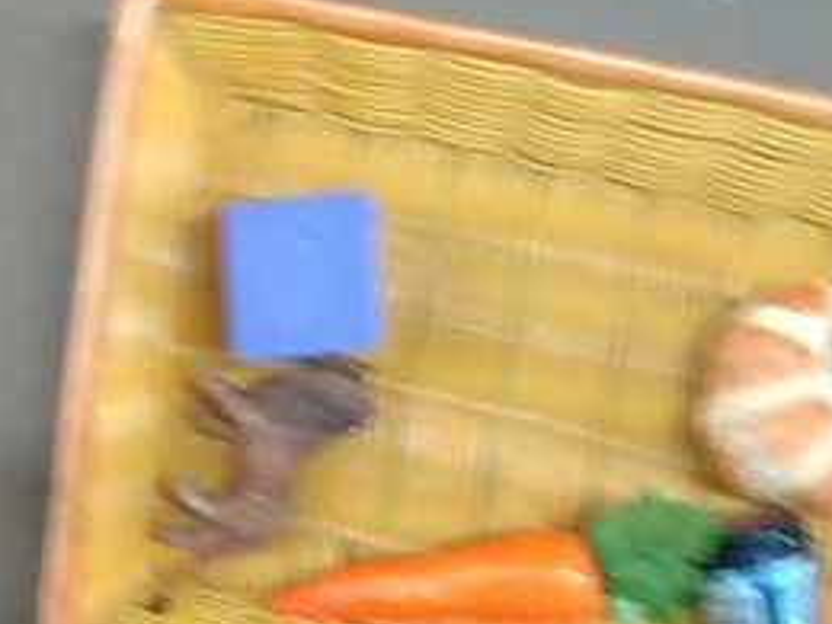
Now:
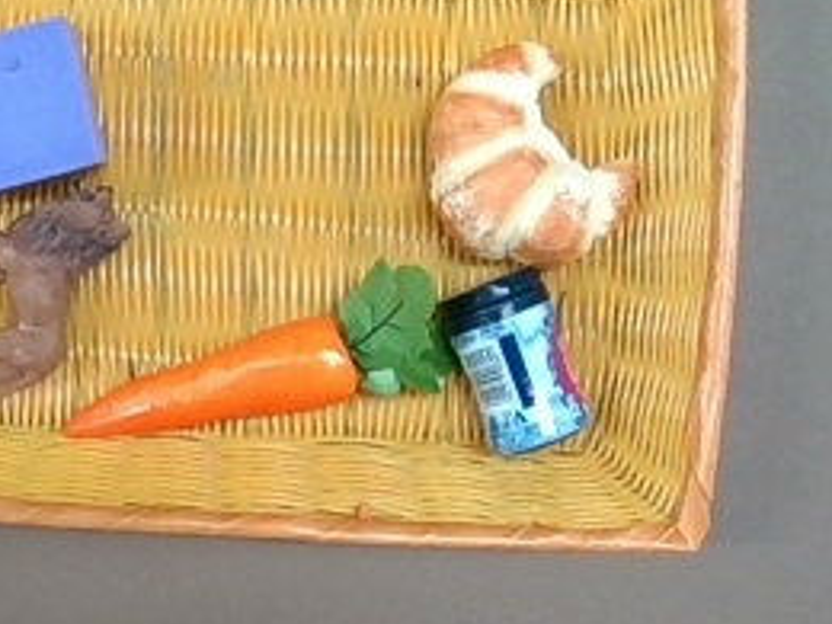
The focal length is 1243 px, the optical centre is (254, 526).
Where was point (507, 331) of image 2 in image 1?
[762, 577]
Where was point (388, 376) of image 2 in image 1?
[631, 605]
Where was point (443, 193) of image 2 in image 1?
[720, 425]
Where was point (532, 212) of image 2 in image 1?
[817, 464]
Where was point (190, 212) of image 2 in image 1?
[441, 398]
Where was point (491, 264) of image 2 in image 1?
[751, 502]
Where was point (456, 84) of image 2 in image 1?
[748, 315]
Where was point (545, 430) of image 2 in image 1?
out of view
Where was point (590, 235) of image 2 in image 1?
out of view
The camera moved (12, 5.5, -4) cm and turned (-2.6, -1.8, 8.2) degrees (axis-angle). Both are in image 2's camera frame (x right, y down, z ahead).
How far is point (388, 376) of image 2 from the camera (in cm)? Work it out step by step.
Same point in image 1: (631, 605)
Lens distortion: small
Corrected for the turn = (631, 605) rotated by (2.6, 1.8, -8.2) degrees = (677, 491)
Disparity in x = 677 - 388 = 289 px
Pixels from centre = 677 - 254 = 423 px
Depth = (focal length * move right - pixels from centre * move ahead) / disparity = (1243 * 12 - 423 * (-4)) / 289 = (14916 - (-1692)) / 289 = 16608 / 289 = 57.5 cm
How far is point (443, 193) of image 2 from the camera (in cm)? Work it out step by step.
Same point in image 1: (720, 425)
Lens distortion: small
Corrected for the turn = (720, 425) rotated by (2.6, 1.8, -8.2) degrees = (744, 297)
Disparity in x = 744 - 443 = 301 px
Pixels from centre = 744 - 254 = 490 px
Depth = (focal length * move right - pixels from centre * move ahead) / disparity = (1243 * 12 - 490 * (-4)) / 301 = (14916 - (-1960)) / 301 = 16876 / 301 = 56.1 cm
